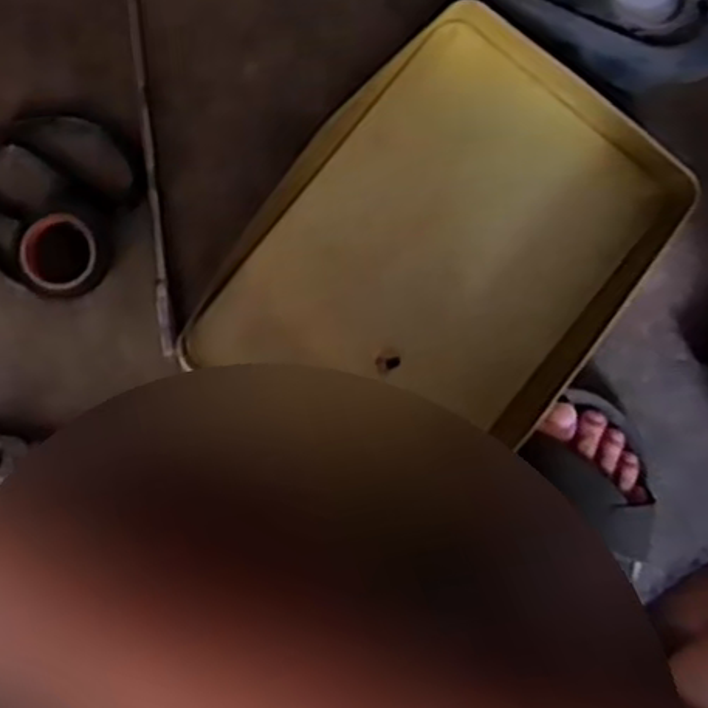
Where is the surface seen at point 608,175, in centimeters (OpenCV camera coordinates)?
(17.3, -12.2, 65.3)

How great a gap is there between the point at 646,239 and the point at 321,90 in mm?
240

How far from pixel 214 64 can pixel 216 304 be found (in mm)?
169

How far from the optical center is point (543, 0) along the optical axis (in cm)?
61.8

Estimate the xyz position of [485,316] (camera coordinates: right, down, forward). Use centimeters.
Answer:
(8.9, -2.7, 66.2)

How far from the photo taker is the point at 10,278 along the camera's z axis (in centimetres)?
65.4

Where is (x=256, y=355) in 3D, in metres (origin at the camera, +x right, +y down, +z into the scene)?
(-0.068, -0.001, 0.674)

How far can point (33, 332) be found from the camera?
66.1 centimetres

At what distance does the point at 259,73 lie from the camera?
0.661 m

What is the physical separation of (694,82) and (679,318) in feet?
0.549

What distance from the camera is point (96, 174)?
65.2 cm

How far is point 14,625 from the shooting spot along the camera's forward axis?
1.253 ft

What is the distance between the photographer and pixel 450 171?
2.199 feet

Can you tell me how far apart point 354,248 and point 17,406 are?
25.4cm

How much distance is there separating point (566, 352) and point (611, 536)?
4.90 inches

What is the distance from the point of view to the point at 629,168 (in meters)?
0.649

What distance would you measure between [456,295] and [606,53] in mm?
199

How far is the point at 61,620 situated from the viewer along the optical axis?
0.378 m
